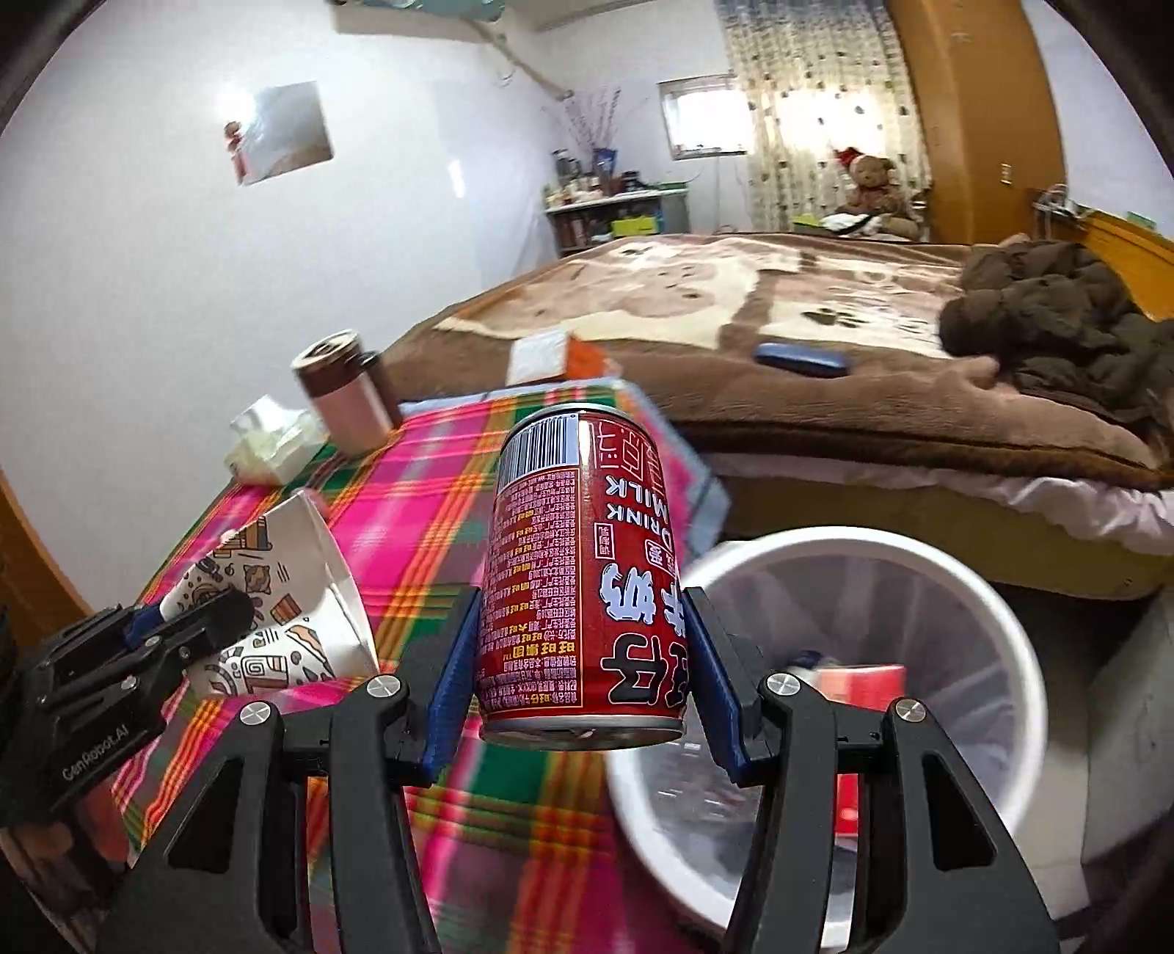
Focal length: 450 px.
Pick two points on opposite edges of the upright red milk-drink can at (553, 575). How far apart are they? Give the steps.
Real span: about 4.6 cm
Edges: (483, 572), (680, 581)
Apparent span = sqrt((680 - 483)^2 + (581 - 572)^2) = 197 px
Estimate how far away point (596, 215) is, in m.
2.254
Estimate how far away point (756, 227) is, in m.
2.087
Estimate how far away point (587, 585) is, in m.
0.091
